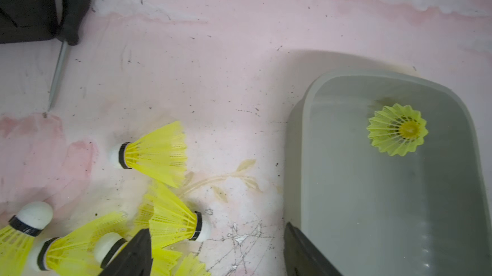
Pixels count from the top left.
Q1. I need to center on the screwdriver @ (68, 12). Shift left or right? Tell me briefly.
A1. Hmm, left.

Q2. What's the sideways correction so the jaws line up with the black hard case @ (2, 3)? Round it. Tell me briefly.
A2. 7 in to the left, roughly.

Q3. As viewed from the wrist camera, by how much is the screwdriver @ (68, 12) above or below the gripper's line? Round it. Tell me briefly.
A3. Looks like 4 in up.

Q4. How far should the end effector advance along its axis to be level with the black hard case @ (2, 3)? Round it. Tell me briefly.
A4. Approximately 5 in.

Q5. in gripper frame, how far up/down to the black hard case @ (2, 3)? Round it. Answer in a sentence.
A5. The gripper should go 4 in up.

